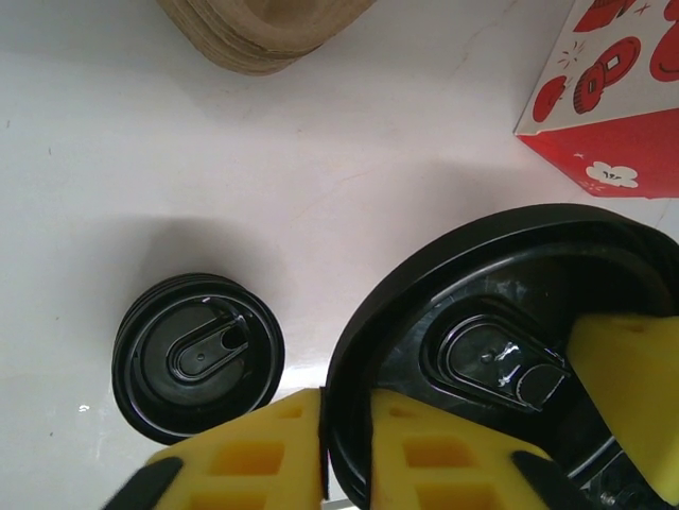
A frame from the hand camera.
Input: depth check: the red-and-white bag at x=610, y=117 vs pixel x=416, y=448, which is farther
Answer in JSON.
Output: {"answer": "red-and-white bag at x=610, y=117"}
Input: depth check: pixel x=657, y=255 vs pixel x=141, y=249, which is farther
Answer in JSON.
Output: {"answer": "pixel x=141, y=249"}
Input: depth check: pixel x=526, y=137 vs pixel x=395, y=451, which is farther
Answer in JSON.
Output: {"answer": "pixel x=526, y=137"}
